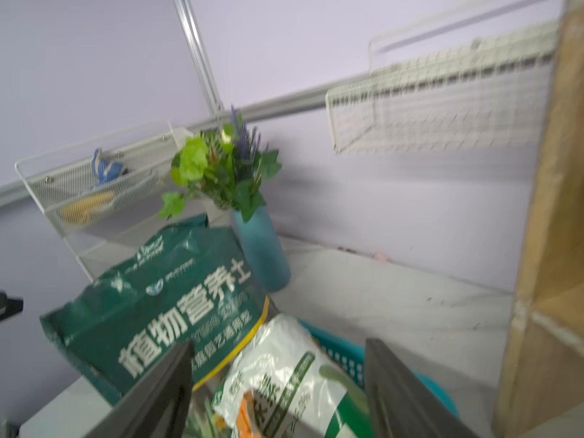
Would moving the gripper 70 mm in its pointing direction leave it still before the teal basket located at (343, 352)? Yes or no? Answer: Yes
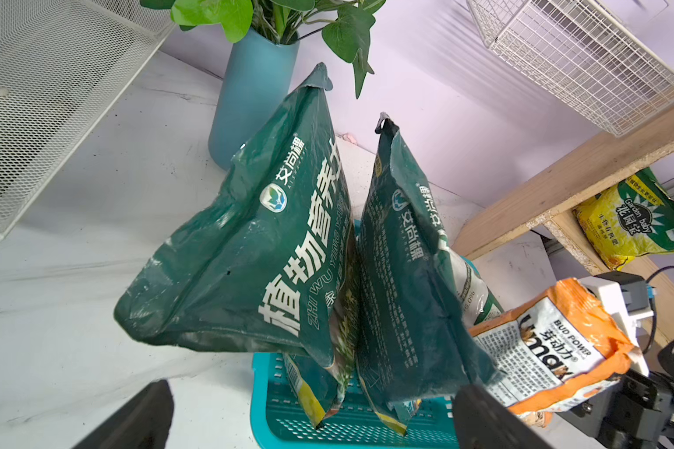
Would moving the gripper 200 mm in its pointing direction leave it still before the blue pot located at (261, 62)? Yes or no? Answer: Yes
